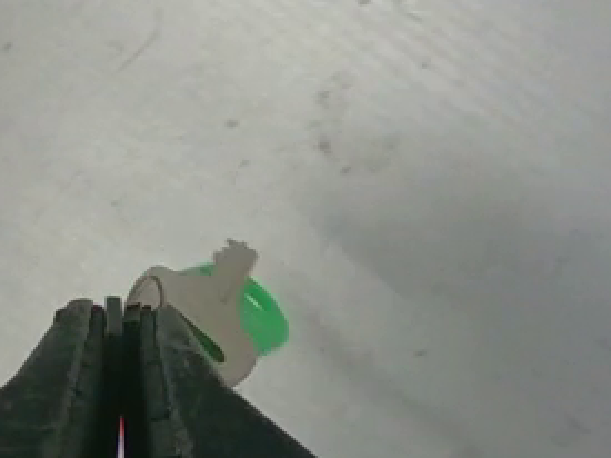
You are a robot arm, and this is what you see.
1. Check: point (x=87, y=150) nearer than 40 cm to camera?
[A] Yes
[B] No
[A]
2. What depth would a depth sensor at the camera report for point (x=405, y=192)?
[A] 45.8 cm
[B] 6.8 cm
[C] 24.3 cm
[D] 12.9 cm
[C]
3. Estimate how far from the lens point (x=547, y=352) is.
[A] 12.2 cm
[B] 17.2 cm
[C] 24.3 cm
[C]
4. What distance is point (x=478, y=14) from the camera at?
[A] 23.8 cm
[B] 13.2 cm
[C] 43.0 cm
[A]
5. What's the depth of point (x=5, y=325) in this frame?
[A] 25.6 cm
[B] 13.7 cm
[A]
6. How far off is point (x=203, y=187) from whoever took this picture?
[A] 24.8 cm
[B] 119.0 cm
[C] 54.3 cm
[A]
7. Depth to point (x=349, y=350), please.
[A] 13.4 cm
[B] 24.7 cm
[B]
